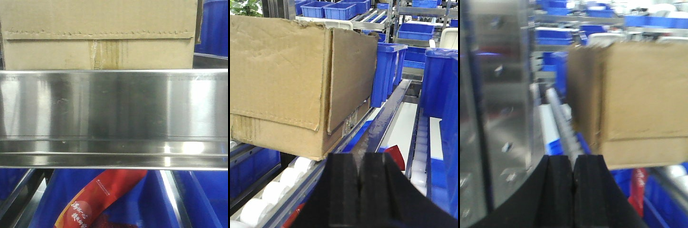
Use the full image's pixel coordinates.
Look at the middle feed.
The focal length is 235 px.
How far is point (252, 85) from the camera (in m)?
0.343
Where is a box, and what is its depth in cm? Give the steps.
Location: (276, 80)
Edges: (278, 150), (293, 20)
Apparent span = √((293 - 278)² + (150 - 20)²) = 131 px
Real span ≈ 19.7 cm
Depth = focal length × real span / apparent span = 235 × 19.7 / 131 = 35.3 cm
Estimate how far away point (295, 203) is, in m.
0.314
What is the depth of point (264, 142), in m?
0.374
